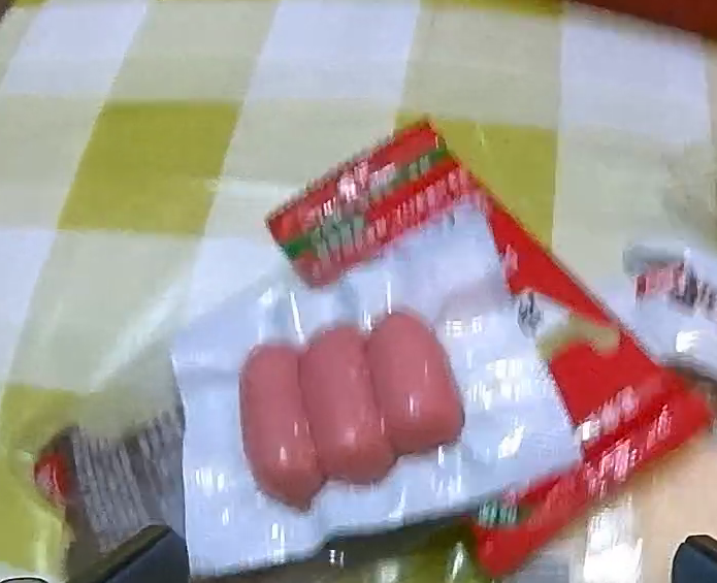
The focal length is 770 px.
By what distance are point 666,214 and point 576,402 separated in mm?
100

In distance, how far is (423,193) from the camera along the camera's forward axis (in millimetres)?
226

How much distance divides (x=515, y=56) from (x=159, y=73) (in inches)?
5.26

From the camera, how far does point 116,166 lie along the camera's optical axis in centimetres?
26.4

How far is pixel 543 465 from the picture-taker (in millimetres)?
165

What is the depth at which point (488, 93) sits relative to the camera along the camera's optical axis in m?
0.27

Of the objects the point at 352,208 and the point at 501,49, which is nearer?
the point at 352,208

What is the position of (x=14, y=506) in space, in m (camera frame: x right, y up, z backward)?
(-0.106, -0.062, -0.213)

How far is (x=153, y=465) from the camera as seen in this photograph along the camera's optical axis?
0.632ft

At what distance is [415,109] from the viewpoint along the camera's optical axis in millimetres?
264

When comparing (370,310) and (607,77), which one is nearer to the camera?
(370,310)

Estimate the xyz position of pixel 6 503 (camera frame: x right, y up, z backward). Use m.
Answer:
(-0.109, -0.062, -0.214)

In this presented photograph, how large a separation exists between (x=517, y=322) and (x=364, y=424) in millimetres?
45

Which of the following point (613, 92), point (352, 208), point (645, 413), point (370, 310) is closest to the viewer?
point (645, 413)

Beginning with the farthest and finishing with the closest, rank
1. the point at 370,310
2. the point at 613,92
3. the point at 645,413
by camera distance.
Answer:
the point at 613,92 → the point at 370,310 → the point at 645,413

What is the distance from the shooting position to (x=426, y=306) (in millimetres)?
190

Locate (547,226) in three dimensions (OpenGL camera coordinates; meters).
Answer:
(0.059, 0.021, -0.240)

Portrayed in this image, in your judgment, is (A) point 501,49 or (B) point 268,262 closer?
(B) point 268,262

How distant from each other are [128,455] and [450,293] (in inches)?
3.73

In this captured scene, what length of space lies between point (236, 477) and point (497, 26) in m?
0.20

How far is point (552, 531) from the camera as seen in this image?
0.16m

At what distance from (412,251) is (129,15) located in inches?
7.14

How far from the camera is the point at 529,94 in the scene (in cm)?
26.4
